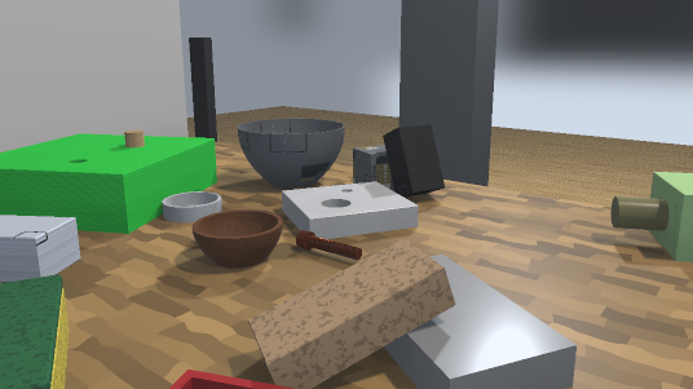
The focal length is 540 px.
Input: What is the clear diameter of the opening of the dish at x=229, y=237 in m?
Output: Approx. 0.062 m
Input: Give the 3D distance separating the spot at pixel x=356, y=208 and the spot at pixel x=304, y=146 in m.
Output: Approx. 0.135 m
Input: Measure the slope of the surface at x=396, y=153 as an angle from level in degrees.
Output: Approx. 90 deg
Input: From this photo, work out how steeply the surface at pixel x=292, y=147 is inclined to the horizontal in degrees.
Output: Approx. 80 deg
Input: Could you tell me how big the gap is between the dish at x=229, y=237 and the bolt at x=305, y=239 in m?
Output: Approx. 0.015 m
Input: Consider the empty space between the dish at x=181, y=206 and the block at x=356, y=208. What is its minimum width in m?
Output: Approx. 0.060 m
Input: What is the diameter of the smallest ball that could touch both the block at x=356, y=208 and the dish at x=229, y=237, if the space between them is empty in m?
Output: Approx. 0.029 m
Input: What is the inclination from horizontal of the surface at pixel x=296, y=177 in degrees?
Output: Approx. 49 deg
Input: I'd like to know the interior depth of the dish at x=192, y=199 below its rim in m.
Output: Approx. 0.013 m
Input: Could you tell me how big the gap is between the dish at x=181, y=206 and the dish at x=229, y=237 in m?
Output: Approx. 0.071 m
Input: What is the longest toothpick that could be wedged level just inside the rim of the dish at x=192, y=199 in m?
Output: Approx. 0.050 m
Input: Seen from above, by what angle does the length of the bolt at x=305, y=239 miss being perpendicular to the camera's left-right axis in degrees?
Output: Approx. 53 deg
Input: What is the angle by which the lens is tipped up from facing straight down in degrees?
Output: Approx. 74 deg
